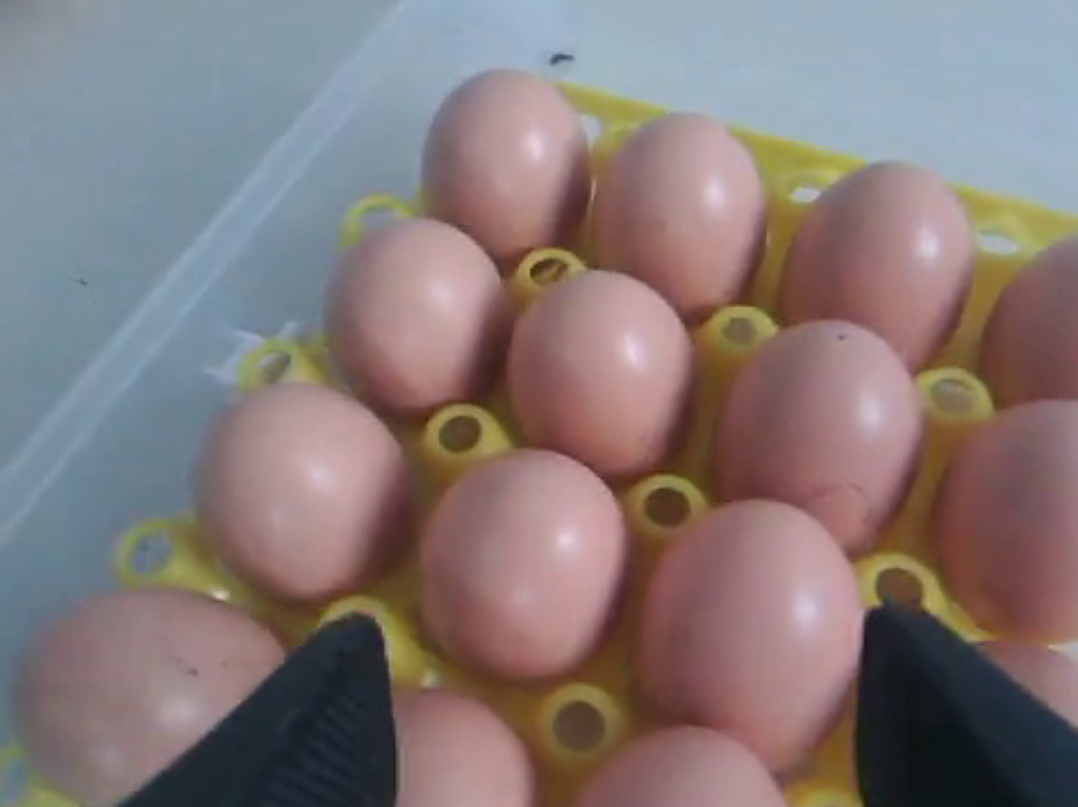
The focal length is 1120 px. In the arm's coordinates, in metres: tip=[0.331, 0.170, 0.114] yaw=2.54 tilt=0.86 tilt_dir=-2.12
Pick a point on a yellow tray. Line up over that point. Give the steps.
Yellow tray: at (578, 717)
Spot straight below the gripper: (631, 797)
Offset right in the picture ≈ -0.010 m
Offset up in the picture ≈ 0.018 m
Picture right, in the arm's axes = (cos(yaw), sin(yaw)) = (cos(2.54), sin(2.54)) = (-0.824, 0.566)
Picture up, in the arm's axes = (-sin(yaw), cos(yaw)) = (-0.566, -0.824)
Move = offset right × picture right + offset up × picture up = -0.010 × (-0.824, 0.566) + 0.018 × (-0.566, -0.824) = (-0.002, -0.020) m
Target = tip + move = (0.331, 0.170) + (-0.002, -0.020) = (0.329, 0.150) m
Length of the move = √((-0.002)² + (-0.020)²) = 0.02010 m
Lined up already (within 0.02 m)? 0.02010 ≥ 0.02, so no
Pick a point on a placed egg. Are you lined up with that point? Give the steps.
Placed egg: at (123, 683)
Spot straight below the gripper: (631, 797)
Offset right in the picture ≈ -0.088 m
Offset up in the picture ≈ 0.020 m
Picture right, in the arm's axes = (cos(yaw), sin(yaw)) = (cos(2.54), sin(2.54)) = (-0.824, 0.566)
Picture up, in the arm's axes = (-sin(yaw), cos(yaw)) = (-0.566, -0.824)
Move = offset right × picture right + offset up × picture up = -0.088 × (-0.824, 0.566) + 0.020 × (-0.566, -0.824) = (0.061, -0.066) m
Target = tip + move = (0.331, 0.170) + (0.061, -0.066) = (0.392, 0.104) m
Length of the move = √(0.061² + (-0.066)²) = 0.090 m
Lined up (within 0.02 m)? 0.090 ≥ 0.02, so no
